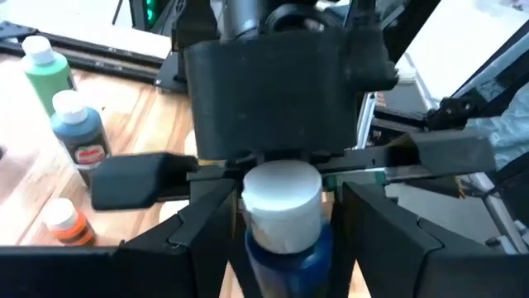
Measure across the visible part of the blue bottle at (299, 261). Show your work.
Real size ≈ 2.9 cm
Edge pixels: (252, 266), (330, 259)
Size in the image = √((330 - 252)² + (266 - 259)²) = 78 px
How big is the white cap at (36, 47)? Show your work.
Real size ≈ 3.6 cm
Edge pixels: (31, 36), (45, 63)
Size in the image = √((45 - 31)² + (63 - 36)²) = 30 px
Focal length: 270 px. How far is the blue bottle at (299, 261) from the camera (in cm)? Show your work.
Depth = focal length · real size / size in the image = 270 · 2.9 / 78 = 10.0 cm
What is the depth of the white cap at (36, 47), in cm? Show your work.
Depth = focal length · real size / size in the image = 270 · 3.6 / 30 = 32.4 cm
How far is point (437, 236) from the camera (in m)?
0.06
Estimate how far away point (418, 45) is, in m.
2.77
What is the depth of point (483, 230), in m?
1.65
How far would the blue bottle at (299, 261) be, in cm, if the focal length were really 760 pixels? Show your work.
Depth = focal length · real size / size in the image = 760 · 2.9 / 78 = 28.3 cm
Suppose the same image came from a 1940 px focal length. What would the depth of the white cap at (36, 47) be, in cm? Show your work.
Depth = focal length · real size / size in the image = 1940 · 3.6 / 30 = 232.8 cm
